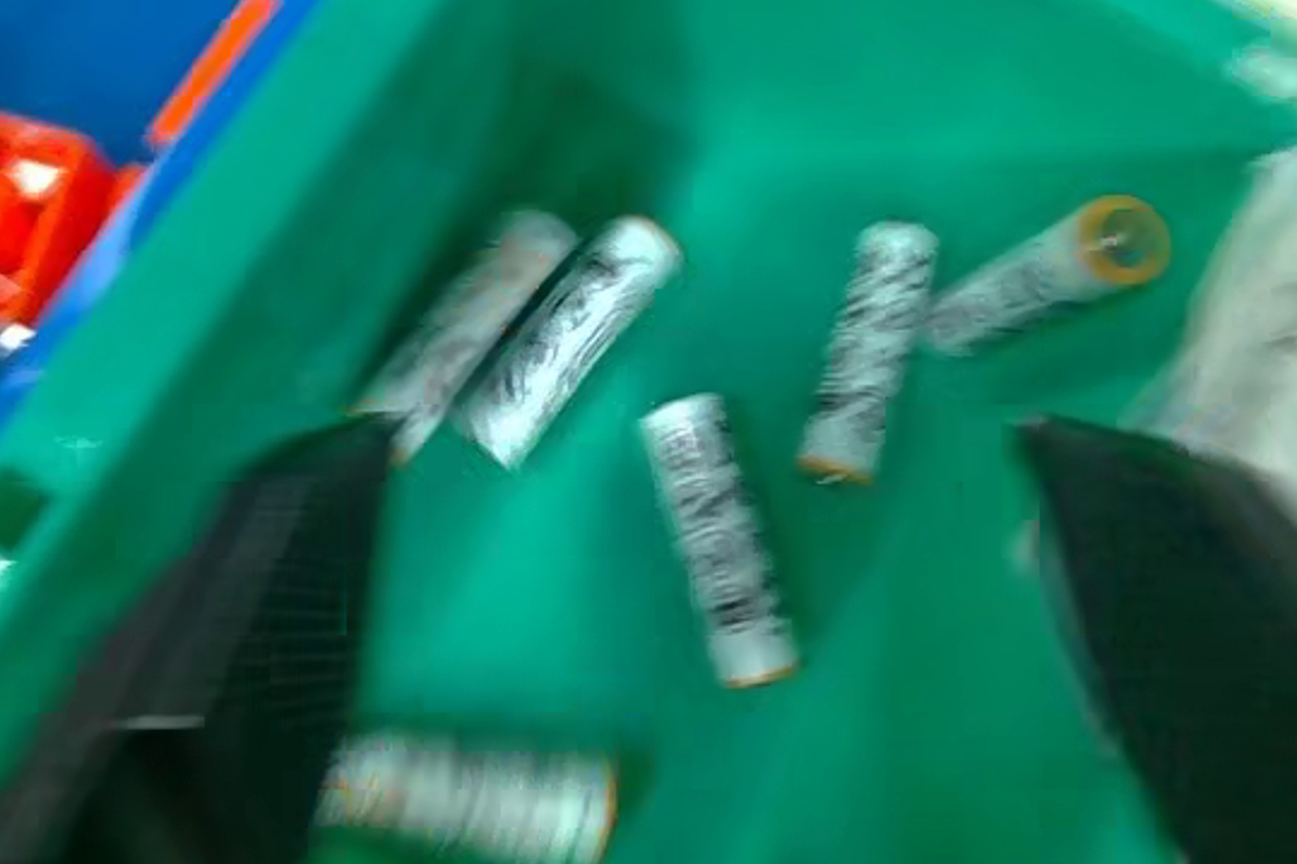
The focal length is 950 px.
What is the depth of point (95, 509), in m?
0.094
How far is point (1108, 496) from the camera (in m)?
0.085
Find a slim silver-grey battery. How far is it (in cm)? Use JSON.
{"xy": [691, 456], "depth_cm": 17.1}
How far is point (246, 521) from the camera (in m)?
0.070
